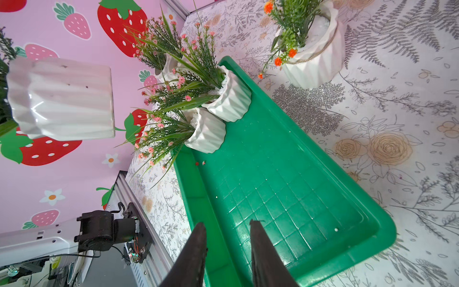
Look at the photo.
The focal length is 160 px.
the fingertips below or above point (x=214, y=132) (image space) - below
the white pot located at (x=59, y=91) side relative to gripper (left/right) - left
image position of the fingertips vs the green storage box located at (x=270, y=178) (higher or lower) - lower
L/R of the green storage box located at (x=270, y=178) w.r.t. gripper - right
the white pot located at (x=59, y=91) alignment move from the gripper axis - left 17.1 centimeters, up 5.7 centimeters
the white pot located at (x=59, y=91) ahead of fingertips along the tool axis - 10.2 centimeters
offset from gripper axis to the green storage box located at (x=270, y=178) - right 7.5 centimeters, down 9.6 centimeters
